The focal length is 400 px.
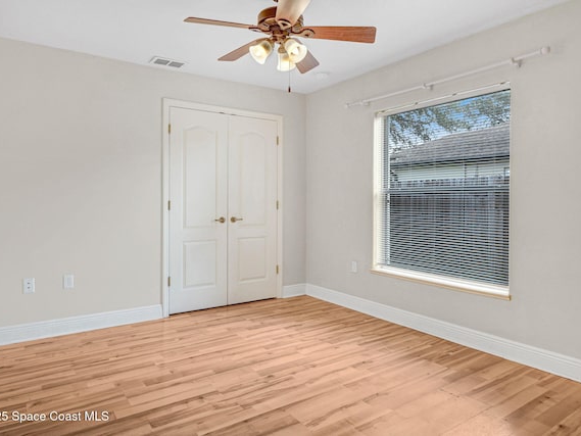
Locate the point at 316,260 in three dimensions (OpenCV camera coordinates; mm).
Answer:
(321, 536, 5046)

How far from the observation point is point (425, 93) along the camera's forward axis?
3627mm

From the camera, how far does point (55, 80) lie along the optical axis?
142 inches

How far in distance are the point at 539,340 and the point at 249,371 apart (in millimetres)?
2068

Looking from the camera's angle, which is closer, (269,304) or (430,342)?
(430,342)

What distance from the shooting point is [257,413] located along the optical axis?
7.46 ft

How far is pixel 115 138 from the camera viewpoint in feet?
12.8

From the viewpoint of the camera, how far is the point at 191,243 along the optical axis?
4366mm

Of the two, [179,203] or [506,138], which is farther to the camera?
[179,203]

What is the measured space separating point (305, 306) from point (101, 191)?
96.1 inches

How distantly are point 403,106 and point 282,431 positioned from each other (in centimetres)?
303

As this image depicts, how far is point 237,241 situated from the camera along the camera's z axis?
4675 mm

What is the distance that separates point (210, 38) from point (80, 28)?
100 cm

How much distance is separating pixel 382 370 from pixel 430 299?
1.03m

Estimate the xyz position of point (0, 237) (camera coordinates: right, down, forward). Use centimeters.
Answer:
(-240, 16, 338)

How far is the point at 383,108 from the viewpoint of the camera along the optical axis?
4055 mm

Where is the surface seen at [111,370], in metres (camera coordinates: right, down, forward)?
(-1.26, 1.07, 2.87)

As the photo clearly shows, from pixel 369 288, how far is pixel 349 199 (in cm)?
99

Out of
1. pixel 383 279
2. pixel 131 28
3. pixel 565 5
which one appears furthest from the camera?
pixel 383 279

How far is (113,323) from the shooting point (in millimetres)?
3882

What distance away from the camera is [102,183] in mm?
3829

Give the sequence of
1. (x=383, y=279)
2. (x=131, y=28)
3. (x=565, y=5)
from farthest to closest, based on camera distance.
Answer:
(x=383, y=279), (x=131, y=28), (x=565, y=5)

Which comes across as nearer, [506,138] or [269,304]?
[506,138]
